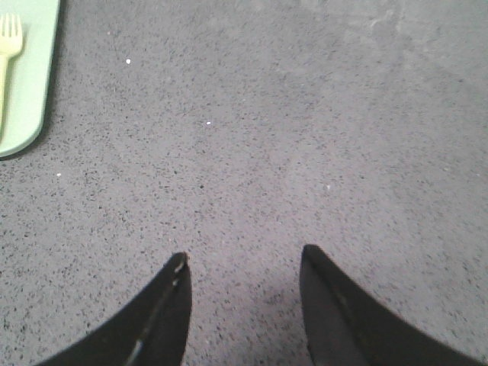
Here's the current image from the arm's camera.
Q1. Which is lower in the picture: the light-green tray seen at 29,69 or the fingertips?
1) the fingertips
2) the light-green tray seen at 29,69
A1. 1

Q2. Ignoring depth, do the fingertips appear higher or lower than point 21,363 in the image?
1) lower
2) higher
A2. 2

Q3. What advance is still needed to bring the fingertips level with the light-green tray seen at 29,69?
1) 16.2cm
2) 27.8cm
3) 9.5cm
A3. 2

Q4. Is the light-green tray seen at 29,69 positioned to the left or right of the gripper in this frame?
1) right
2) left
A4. 2

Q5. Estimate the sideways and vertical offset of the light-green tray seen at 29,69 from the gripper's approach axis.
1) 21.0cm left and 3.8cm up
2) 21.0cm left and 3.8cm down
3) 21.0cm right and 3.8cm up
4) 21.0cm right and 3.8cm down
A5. 1

